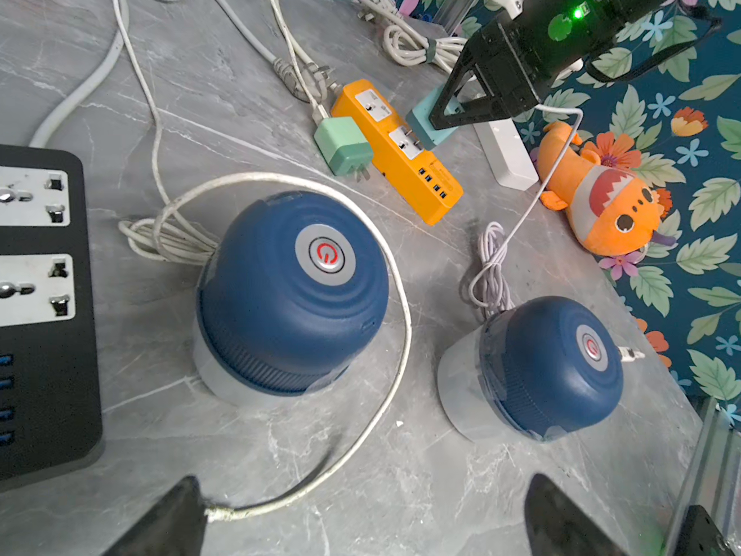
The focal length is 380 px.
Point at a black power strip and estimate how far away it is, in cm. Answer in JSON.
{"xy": [24, 383], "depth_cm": 16.3}
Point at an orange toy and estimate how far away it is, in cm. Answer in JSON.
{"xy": [613, 208], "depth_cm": 51.1}
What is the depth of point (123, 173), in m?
0.257
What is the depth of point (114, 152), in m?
0.261
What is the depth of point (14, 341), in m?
0.168
